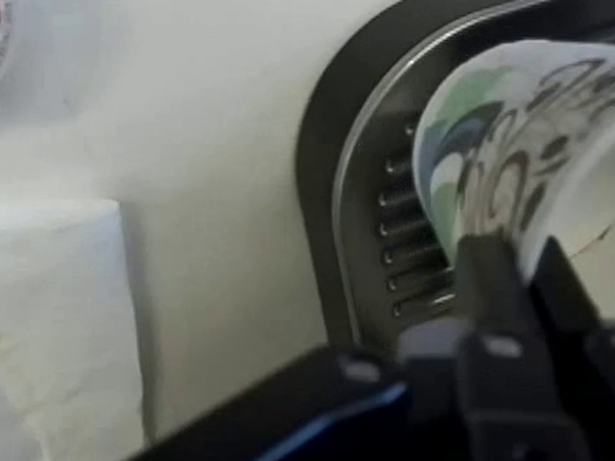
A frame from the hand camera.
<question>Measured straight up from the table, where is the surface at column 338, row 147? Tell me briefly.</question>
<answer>It's 3.4 centimetres up.</answer>
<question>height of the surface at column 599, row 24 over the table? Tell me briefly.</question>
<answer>Its height is 3.9 centimetres.</answer>
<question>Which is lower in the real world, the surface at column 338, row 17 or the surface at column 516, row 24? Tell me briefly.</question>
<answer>The surface at column 338, row 17 is lower.</answer>
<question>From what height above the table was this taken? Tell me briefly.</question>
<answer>It's 30.3 centimetres up.</answer>
